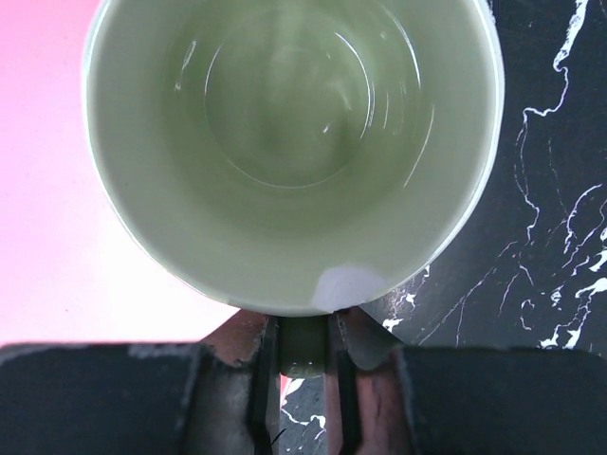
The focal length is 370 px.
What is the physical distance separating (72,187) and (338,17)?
13.6 cm

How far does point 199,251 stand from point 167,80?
4.9 centimetres

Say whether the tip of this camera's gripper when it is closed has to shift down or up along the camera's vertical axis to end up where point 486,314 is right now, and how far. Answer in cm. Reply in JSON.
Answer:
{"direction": "down", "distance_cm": 2.9}

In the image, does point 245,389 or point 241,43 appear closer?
point 245,389

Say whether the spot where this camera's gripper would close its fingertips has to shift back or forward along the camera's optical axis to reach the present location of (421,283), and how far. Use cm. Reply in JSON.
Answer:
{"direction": "forward", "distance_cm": 5.6}

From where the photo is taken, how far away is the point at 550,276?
0.690ft

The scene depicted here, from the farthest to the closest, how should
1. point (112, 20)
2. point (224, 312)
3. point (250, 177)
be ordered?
point (224, 312) → point (250, 177) → point (112, 20)

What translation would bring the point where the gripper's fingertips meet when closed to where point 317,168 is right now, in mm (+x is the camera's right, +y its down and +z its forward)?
(6, -46, 10)

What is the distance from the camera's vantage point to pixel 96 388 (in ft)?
0.105

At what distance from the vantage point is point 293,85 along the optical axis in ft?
0.493

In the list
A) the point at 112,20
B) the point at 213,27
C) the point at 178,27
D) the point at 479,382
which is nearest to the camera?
the point at 479,382

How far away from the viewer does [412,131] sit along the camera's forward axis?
110 millimetres

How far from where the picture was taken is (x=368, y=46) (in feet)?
0.428

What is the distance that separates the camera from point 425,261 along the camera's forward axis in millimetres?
89

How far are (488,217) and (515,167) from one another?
28 mm

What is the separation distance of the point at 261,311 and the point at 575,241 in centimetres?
19.4

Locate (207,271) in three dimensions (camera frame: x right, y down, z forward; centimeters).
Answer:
(-2.5, 1.0, 9.2)

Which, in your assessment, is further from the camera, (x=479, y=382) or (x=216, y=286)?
(x=216, y=286)

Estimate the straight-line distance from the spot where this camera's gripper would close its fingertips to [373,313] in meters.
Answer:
0.078

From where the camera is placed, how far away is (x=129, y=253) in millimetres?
182

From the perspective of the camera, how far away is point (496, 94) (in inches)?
3.07

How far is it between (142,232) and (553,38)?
187 millimetres

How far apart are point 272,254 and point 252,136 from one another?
6.7cm

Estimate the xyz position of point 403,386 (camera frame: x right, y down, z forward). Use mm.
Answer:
(8, 13, 32)

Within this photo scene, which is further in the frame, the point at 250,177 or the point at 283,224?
the point at 250,177

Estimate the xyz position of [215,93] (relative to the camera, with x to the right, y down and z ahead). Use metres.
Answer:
(-0.036, -0.054, 0.144)

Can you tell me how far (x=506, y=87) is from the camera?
16.9 centimetres
